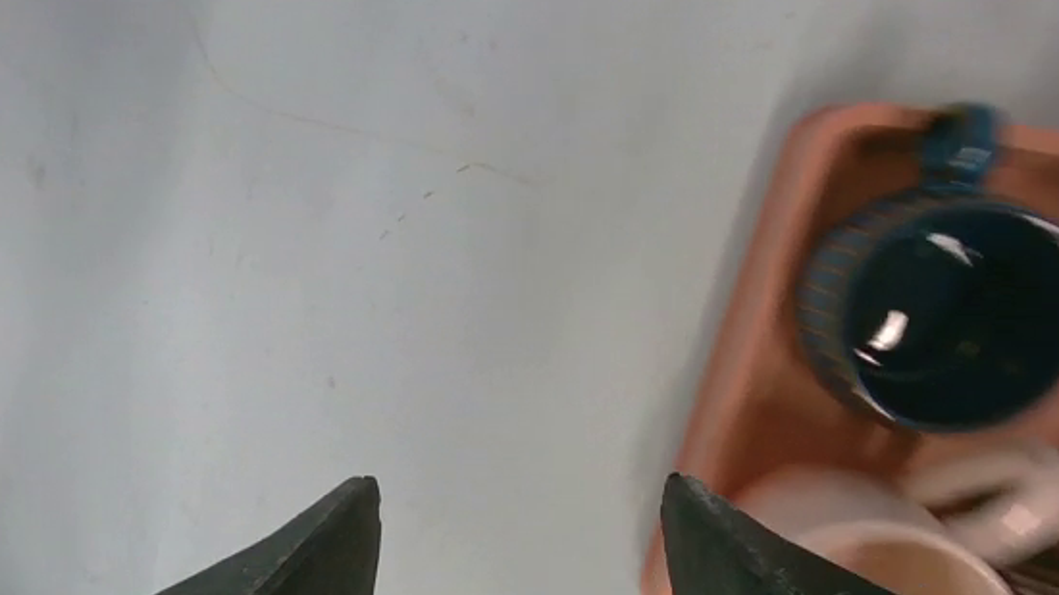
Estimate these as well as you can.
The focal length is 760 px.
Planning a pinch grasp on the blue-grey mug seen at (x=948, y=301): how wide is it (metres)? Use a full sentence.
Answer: To fit around the blue-grey mug seen at (x=948, y=301), the fingers should spread 0.081 m.
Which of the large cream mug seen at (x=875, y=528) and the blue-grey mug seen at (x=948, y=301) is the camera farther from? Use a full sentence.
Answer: As for the large cream mug seen at (x=875, y=528) and the blue-grey mug seen at (x=948, y=301), the farther away is the blue-grey mug.
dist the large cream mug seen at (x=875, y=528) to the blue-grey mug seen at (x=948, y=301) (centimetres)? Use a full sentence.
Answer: Between the large cream mug seen at (x=875, y=528) and the blue-grey mug seen at (x=948, y=301), the distance is 10.8 cm.
